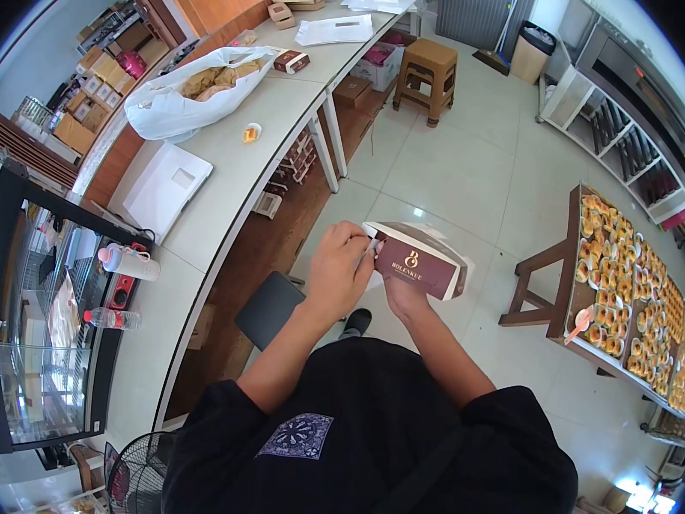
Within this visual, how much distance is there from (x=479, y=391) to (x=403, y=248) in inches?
9.59

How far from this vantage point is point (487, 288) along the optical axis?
141.9 cm

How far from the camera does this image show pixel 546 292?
1217 mm

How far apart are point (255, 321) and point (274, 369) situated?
0.80 meters

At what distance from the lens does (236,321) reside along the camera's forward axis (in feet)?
3.65

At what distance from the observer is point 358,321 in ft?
4.55

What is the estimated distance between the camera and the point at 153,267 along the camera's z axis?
0.70 m

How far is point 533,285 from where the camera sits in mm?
1230

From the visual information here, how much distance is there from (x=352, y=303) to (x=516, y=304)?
1.38 m

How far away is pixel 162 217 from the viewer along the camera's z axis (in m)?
0.77

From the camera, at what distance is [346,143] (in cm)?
172.2

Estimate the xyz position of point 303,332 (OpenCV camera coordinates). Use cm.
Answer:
(-4.9, 9.2, 31.3)

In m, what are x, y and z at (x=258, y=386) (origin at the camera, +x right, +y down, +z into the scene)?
(-0.114, 0.174, 0.311)

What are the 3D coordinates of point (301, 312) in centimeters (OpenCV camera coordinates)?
(-5.2, 7.0, 32.7)

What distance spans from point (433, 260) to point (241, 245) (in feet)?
4.99

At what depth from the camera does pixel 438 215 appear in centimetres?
157.6
